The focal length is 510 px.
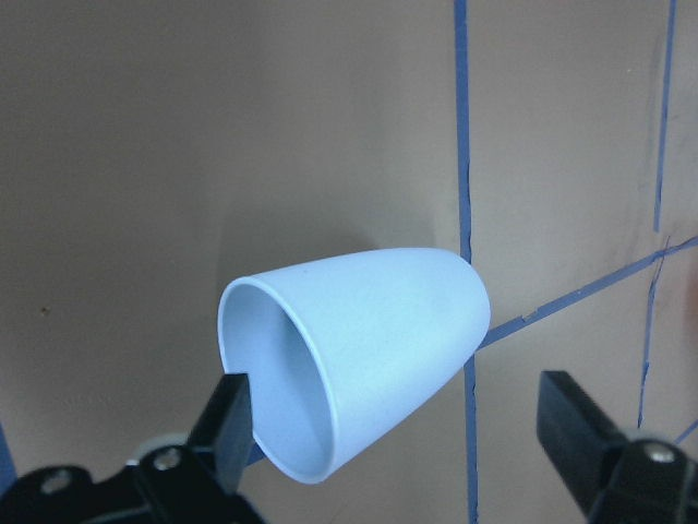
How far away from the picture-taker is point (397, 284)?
0.654 feet

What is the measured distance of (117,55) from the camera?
17.8cm

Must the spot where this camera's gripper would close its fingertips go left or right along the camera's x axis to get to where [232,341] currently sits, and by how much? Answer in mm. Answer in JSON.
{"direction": "left", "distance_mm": 62}

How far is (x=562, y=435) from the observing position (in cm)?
12.8

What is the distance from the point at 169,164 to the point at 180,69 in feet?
0.12

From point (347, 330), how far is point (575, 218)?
0.842 feet

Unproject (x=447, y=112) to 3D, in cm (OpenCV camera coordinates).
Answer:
(4.8, -7.9, 27.4)

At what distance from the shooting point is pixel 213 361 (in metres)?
0.22

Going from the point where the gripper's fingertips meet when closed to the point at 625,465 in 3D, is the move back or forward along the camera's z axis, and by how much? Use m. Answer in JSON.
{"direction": "back", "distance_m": 0.062}

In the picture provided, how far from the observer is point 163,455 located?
0.327 feet

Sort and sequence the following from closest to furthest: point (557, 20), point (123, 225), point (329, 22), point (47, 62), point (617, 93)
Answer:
point (47, 62) < point (123, 225) < point (329, 22) < point (557, 20) < point (617, 93)

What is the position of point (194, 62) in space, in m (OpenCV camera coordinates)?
(-0.062, -0.075, 0.194)

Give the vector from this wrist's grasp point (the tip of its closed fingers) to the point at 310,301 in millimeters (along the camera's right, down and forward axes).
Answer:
(-27, -25, 12)

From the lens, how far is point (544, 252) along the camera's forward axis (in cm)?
35.1

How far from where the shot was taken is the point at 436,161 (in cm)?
27.6

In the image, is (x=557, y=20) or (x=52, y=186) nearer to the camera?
(x=52, y=186)

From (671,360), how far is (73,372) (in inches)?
21.37

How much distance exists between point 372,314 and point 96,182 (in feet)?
0.36

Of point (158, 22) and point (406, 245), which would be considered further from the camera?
point (406, 245)

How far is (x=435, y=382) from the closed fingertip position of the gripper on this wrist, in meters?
0.05

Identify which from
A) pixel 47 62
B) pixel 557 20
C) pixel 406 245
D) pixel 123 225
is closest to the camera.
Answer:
pixel 47 62

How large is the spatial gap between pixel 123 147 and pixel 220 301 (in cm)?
6.6

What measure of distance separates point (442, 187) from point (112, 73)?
0.17 m

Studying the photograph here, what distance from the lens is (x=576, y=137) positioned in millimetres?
348

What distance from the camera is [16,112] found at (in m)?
0.16

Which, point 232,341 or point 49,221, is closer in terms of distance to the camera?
point 49,221

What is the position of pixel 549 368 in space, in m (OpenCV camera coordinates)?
(0.144, 0.081, 0.383)
